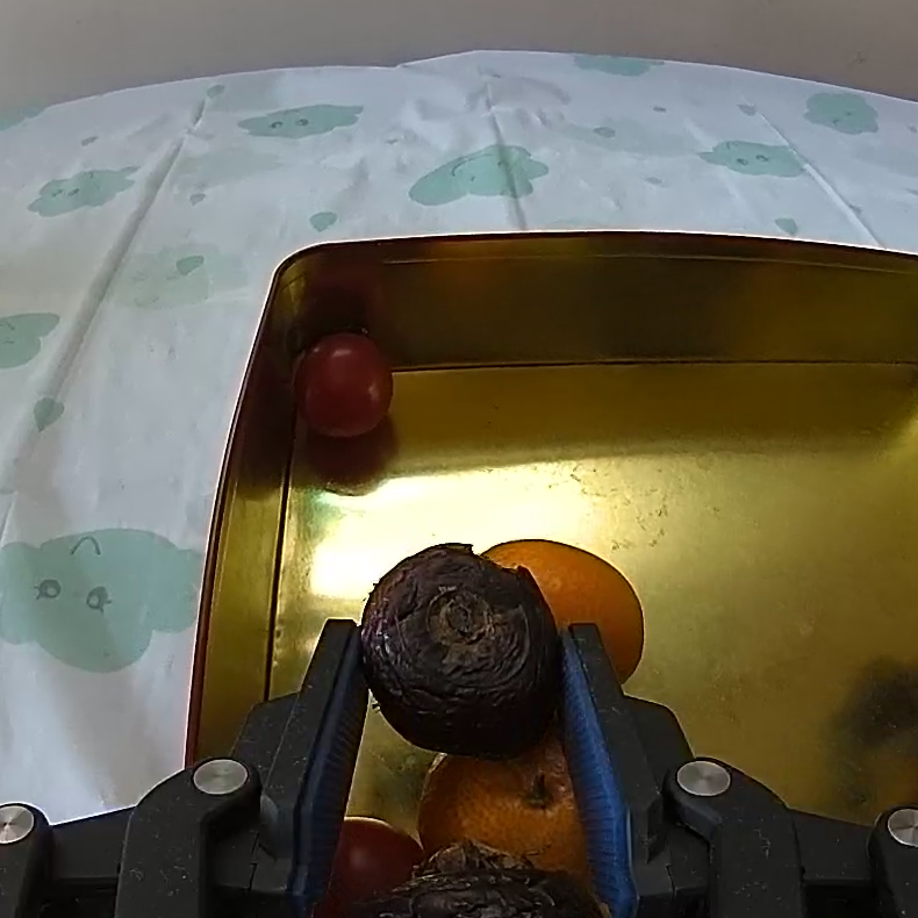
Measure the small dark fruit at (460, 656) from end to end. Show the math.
Real size ≈ 3.4 cm
Edge pixels: (460, 545), (460, 753)
Size in pixels = 753 - 545 = 208 px
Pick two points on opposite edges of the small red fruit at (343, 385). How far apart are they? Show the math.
Real size ≈ 2.8 cm
Edge pixels: (343, 334), (343, 437)
Size in pixels = 437 - 334 = 103 px
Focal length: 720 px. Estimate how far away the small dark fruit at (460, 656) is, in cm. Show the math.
Distance from the camera = focal length * real size / size in pixels = 720 * 3.4 / 208 = 11.8 cm
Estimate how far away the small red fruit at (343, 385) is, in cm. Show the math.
Distance from the camera = focal length * real size / size in pixels = 720 * 2.8 / 103 = 19.6 cm
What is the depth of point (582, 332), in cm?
21.2
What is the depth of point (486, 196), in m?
0.295
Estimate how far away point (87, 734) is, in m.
0.145
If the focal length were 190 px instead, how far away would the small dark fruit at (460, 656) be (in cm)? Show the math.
Distance from the camera = focal length * real size / size in pixels = 190 * 3.4 / 208 = 3.1 cm
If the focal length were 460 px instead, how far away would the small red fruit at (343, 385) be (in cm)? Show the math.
Distance from the camera = focal length * real size / size in pixels = 460 * 2.8 / 103 = 12.5 cm
